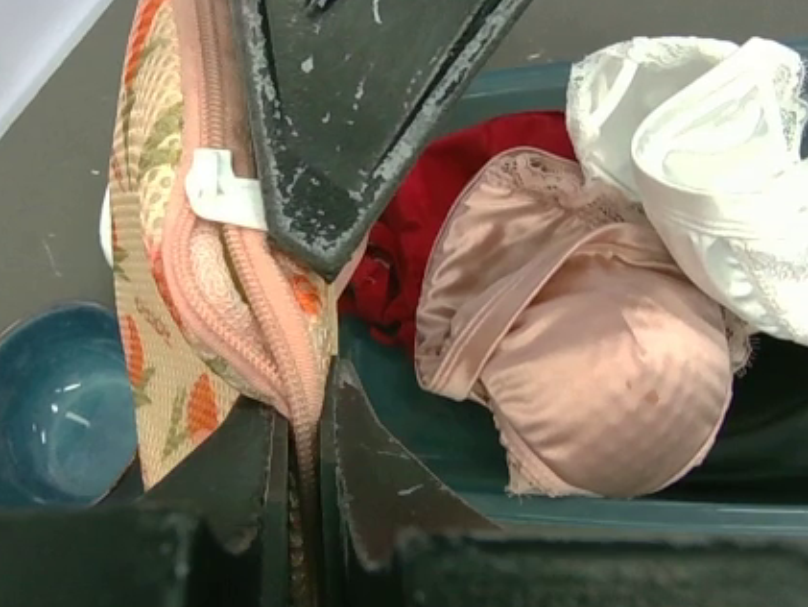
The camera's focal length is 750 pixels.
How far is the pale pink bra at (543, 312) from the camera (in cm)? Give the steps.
True span ≈ 16.2 cm
Opposite edges: (453, 205), (680, 476)
Span in the image = √((680 - 453)² + (476 - 205)²) = 354 px
Distance from the camera = focal length · true span / span in the image = 750 · 16.2 / 354 = 34.3 cm
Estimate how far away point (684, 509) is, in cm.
31.2
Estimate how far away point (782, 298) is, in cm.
29.6
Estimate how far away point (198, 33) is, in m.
0.13
